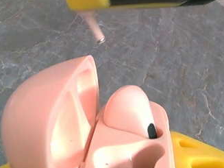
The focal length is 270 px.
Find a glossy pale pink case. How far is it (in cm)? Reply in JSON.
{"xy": [113, 156], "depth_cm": 6.2}
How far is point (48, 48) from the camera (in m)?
0.312
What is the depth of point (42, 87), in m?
0.062
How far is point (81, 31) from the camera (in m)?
0.357
